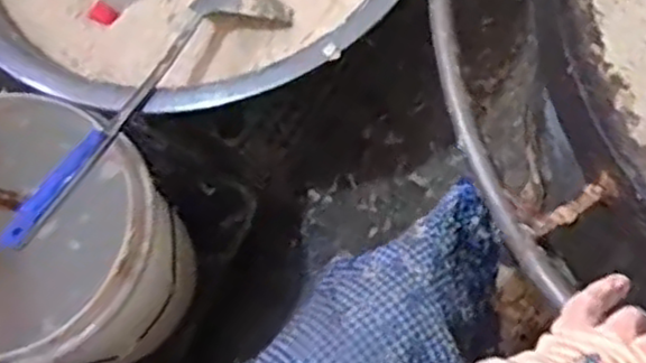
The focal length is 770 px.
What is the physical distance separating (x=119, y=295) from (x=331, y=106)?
0.478m

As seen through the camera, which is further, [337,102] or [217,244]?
[337,102]

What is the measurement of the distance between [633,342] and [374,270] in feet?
0.621

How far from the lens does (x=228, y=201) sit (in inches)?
39.05

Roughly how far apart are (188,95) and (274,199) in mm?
378

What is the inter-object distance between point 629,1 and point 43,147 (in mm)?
603

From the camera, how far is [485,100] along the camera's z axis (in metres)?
1.119

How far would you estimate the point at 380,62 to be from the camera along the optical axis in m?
1.109

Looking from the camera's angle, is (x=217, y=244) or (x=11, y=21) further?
(x=217, y=244)

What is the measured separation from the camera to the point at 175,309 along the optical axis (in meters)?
0.888

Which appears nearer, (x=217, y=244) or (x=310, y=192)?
(x=217, y=244)

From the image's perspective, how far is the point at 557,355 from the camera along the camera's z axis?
18.72 inches

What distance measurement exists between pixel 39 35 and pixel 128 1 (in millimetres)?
98

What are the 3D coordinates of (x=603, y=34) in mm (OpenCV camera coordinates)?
(200, -105, 531)

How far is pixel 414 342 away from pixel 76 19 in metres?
0.549

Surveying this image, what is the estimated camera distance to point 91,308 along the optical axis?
28.31 inches

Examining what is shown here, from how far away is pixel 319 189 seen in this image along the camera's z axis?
112.6 cm

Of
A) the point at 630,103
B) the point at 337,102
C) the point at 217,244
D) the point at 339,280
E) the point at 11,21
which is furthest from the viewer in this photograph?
the point at 337,102

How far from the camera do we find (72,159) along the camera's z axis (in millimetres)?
706

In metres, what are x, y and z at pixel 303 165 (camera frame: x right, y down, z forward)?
(-0.026, -0.023, 1.122)

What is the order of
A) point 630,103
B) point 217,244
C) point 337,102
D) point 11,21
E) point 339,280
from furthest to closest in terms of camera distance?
1. point 337,102
2. point 217,244
3. point 11,21
4. point 339,280
5. point 630,103

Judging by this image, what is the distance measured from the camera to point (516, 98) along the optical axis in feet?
3.567

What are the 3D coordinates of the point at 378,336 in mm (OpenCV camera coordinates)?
(39, 109, 536)
